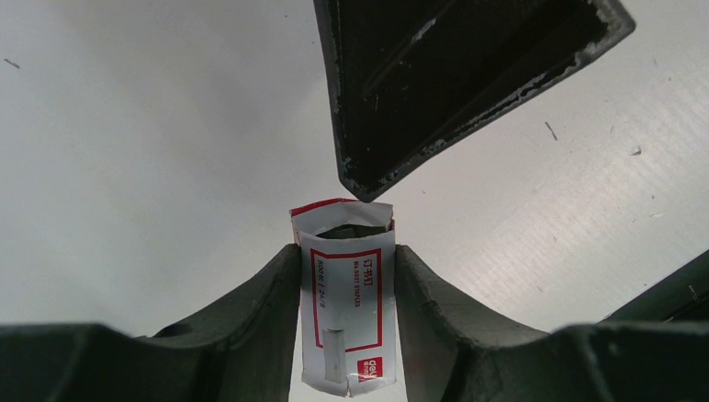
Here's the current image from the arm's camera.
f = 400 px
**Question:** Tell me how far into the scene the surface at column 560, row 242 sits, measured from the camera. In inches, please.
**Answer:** 9.4 inches

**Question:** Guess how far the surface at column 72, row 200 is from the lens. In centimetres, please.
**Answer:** 30.6 centimetres

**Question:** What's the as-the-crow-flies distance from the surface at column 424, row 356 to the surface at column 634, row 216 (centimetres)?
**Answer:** 20.4 centimetres

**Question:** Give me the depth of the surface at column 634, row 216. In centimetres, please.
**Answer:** 22.5 centimetres

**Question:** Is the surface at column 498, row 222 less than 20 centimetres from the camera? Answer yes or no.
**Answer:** no

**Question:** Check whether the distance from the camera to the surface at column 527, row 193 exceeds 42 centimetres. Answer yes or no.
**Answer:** no

